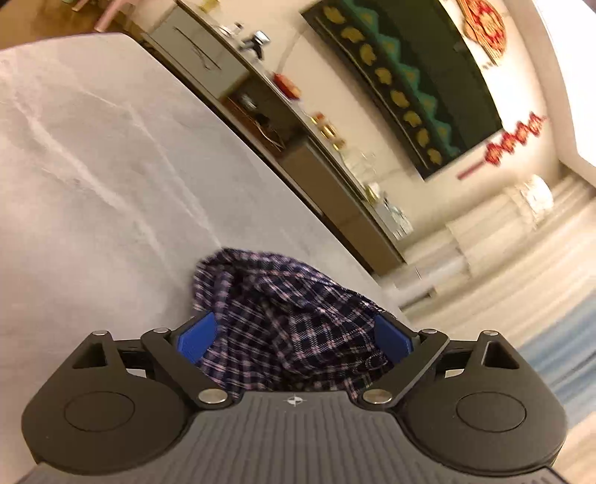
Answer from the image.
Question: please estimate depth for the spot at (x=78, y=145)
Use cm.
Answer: 17.5cm.

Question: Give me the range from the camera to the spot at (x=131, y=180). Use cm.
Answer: 21.8cm from the camera.

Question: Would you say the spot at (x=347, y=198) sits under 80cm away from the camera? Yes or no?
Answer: no

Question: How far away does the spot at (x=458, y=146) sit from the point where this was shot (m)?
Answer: It's 1.740m away.

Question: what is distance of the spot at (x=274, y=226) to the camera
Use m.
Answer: 0.414m from the camera.

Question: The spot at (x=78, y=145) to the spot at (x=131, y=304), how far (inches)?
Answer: Best guess: 5.9in.

